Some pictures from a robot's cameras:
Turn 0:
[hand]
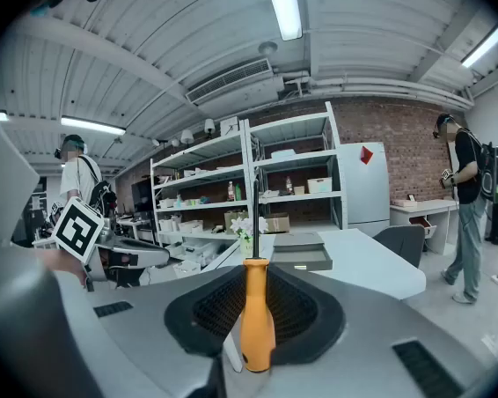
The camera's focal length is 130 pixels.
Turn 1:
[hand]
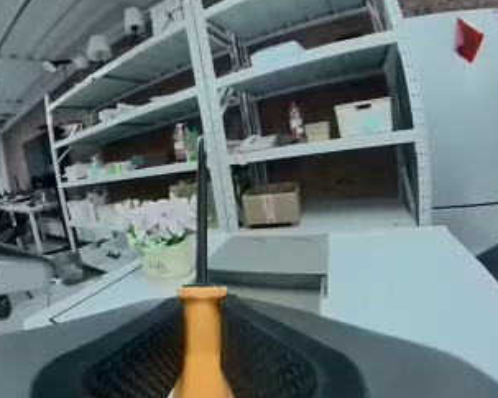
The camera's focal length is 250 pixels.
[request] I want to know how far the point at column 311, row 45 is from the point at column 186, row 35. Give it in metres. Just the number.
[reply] 0.9
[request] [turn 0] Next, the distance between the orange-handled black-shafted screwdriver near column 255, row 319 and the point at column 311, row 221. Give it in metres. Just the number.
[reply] 1.9
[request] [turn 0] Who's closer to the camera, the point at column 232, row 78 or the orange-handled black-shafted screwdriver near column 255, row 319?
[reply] orange-handled black-shafted screwdriver near column 255, row 319
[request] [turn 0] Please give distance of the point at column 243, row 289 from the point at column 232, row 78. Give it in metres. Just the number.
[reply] 2.1
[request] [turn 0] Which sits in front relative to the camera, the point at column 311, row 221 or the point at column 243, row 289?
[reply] point at column 243, row 289
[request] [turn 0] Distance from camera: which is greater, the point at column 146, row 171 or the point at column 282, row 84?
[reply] point at column 146, row 171
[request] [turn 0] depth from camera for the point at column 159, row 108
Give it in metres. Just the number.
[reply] 2.0
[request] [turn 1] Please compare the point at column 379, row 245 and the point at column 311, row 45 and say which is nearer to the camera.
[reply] point at column 379, row 245
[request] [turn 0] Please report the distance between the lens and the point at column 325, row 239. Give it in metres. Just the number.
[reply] 0.7
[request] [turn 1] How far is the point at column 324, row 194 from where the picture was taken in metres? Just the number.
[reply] 1.8
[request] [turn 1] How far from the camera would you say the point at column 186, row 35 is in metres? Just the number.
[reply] 1.3
